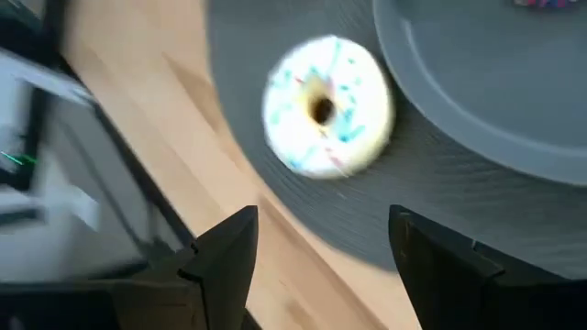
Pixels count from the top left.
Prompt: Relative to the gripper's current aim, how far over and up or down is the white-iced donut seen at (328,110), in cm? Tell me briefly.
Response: I'd say 0.8 cm right and 2.5 cm up.

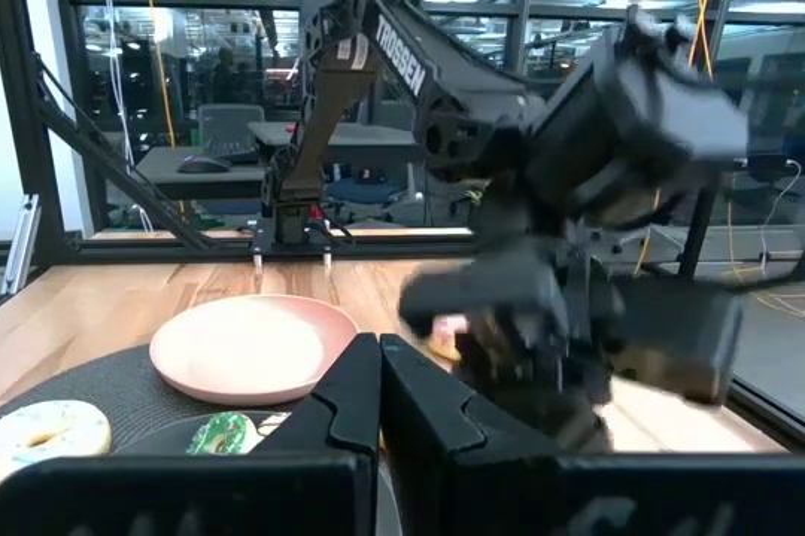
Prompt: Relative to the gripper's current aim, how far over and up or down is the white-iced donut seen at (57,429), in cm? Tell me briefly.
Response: I'd say 20.1 cm left and 16.4 cm down.

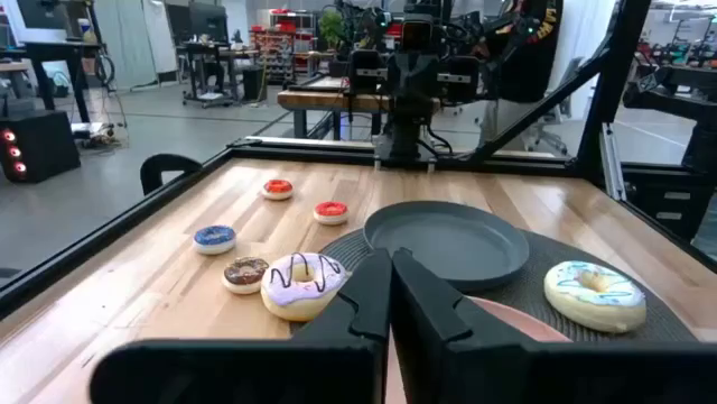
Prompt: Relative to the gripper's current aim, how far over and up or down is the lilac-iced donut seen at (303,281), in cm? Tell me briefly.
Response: I'd say 6.6 cm left and 12.9 cm down.

